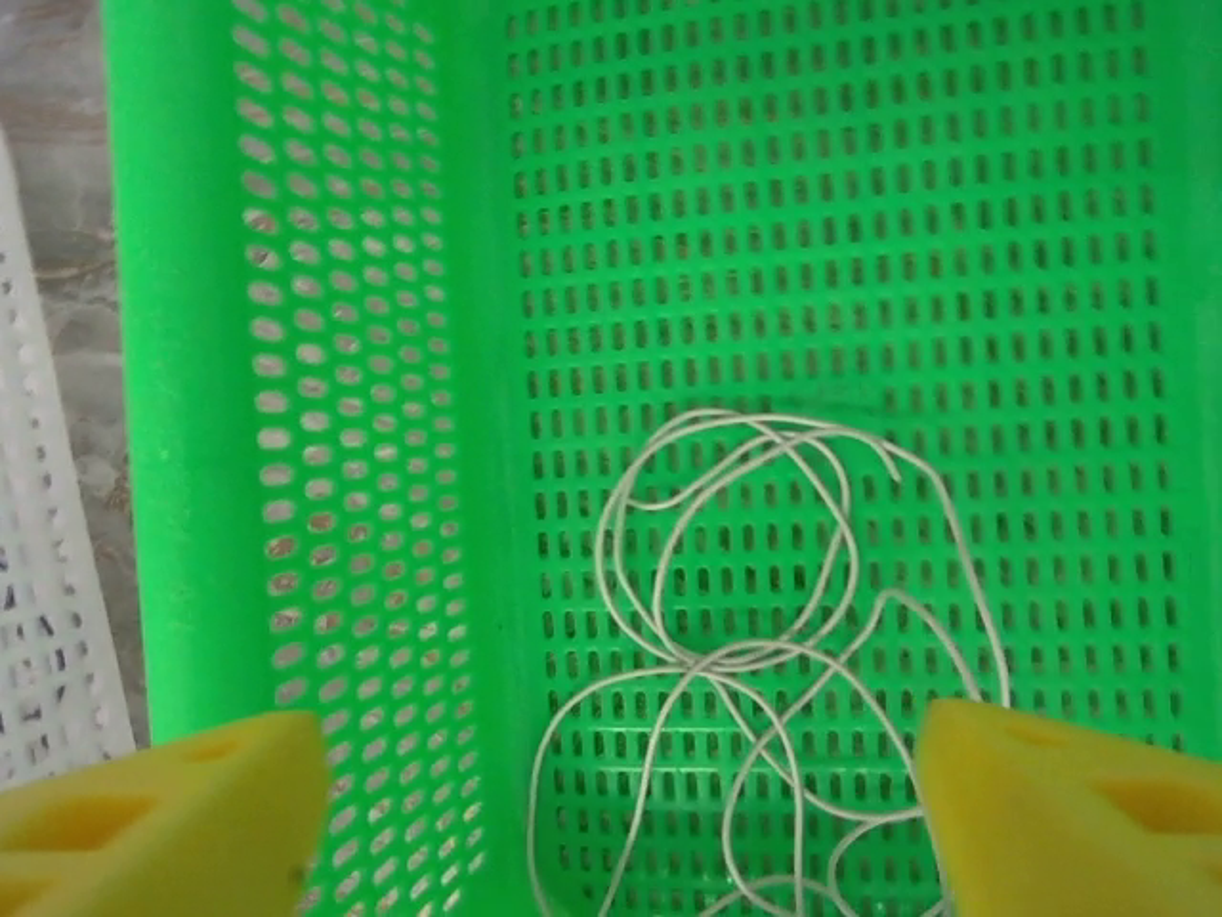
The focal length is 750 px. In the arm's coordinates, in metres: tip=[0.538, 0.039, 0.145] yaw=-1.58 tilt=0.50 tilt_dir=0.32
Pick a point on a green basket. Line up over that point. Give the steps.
Green basket: pixel (172, 383)
Spot straight below the gripper: (692, 597)
Gap right in the image ≈ -0.084 m
Gap up in the image ≈ 0.052 m
Image right, in the arm's axes = (cos(yaw), sin(yaw)) = (cos(-1.58), sin(-1.58)) = (-0.009, -1.000)
Image up, in the arm's axes = (-sin(yaw), cos(yaw)) = (1.000, -0.009)
Move = gap right × image right + gap up × image up = -0.084 × (-0.009, -1.000) + 0.052 × (1.000, -0.009) = (0.053, 0.084) m
New position = tip + move = (0.538, 0.039) + (0.053, 0.084) = (0.591, 0.123) m
Length of the move = √(0.053² + 0.084²) = 0.099 m
Lined up before the move (within 0.02 m)? 0.099 ≥ 0.02, so no
